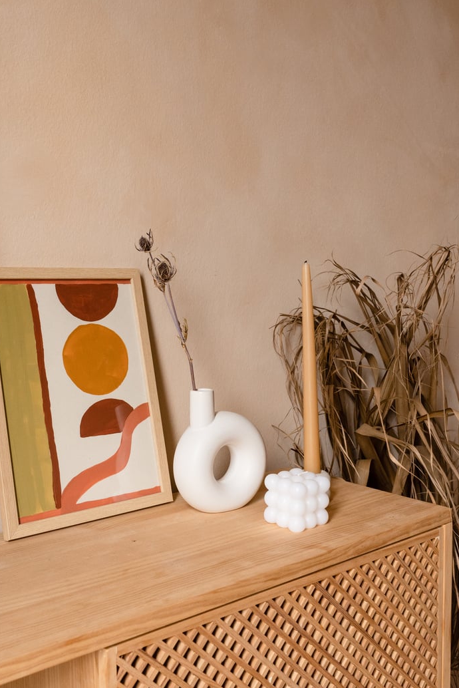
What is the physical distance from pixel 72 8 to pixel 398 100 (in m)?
0.95

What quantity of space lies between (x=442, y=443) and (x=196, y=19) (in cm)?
108

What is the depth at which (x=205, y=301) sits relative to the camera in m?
1.41

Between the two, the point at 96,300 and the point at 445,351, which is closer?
the point at 96,300

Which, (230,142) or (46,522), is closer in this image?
(46,522)

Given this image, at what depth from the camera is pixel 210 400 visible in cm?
119

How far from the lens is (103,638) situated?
0.79m

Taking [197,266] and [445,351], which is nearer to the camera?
[197,266]

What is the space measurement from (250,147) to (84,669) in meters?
1.08

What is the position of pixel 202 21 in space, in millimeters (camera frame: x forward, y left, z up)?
(1390, 56, 667)

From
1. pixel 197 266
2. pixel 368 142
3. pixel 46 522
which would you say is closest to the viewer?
pixel 46 522

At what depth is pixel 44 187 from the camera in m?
1.19

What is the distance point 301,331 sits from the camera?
1618mm

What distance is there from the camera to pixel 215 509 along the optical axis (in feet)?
3.94

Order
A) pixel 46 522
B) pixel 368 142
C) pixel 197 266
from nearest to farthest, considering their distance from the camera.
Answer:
pixel 46 522 < pixel 197 266 < pixel 368 142

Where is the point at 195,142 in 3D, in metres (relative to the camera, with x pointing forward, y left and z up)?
(1.38, 0.07, 0.42)

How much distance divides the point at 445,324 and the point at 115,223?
113 centimetres

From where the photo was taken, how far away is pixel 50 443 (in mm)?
1144

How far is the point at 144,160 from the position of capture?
1.31m

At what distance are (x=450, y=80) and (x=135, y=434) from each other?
4.68ft

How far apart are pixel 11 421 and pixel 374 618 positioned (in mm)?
687

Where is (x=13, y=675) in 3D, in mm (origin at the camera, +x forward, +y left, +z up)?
(720, 231, -354)

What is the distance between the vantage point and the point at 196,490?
1.17 m
